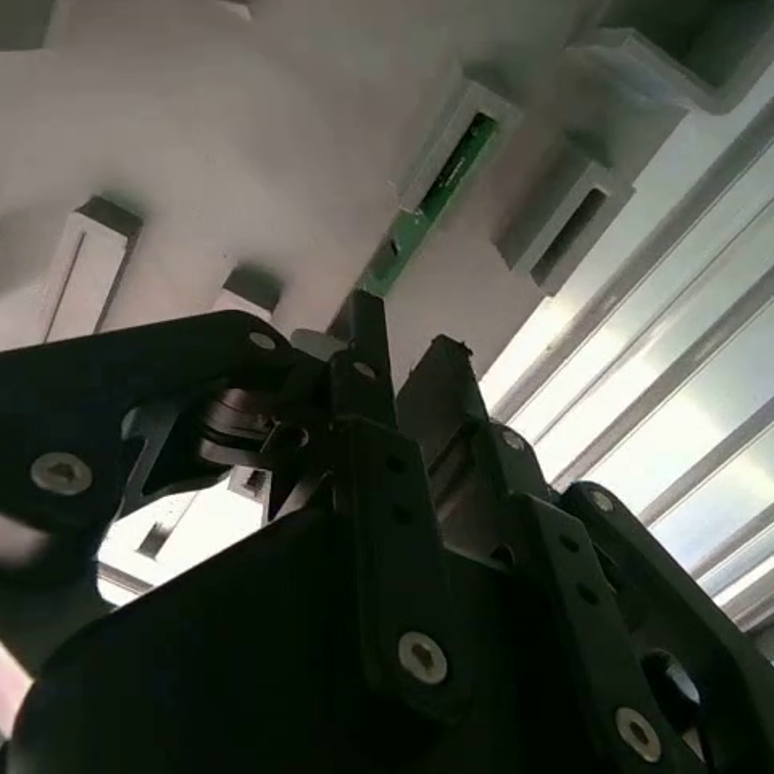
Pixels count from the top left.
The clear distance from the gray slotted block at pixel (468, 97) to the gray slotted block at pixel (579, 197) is 2.1 centimeters.
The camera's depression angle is 60 degrees.
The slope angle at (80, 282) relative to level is 6 degrees.
